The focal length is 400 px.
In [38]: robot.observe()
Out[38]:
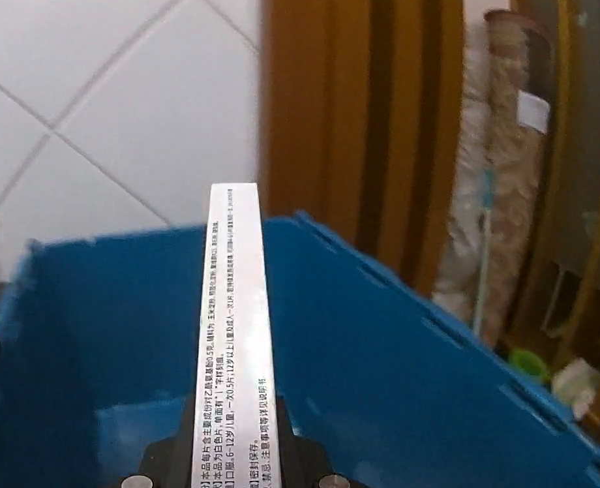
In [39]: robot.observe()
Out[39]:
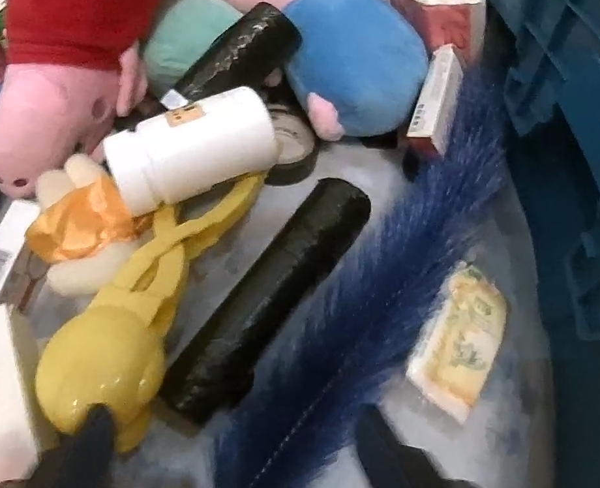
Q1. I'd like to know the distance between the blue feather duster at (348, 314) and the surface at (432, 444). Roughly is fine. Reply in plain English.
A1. It's about 0.09 m.

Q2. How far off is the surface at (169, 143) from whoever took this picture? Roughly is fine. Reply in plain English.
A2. Roughly 0.18 m.

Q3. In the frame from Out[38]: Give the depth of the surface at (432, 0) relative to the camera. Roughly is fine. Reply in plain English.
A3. I'd say 0.80 m.

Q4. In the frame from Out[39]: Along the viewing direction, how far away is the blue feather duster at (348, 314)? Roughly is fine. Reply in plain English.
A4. Approximately 0.20 m.

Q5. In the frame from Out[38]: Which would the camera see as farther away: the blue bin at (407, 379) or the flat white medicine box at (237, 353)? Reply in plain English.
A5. The blue bin is the farther one.

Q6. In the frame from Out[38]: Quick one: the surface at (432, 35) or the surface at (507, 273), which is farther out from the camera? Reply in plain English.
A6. The surface at (507, 273) is the more distant one.

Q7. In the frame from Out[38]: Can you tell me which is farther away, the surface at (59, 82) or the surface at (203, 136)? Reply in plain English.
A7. The surface at (203, 136) is further away.

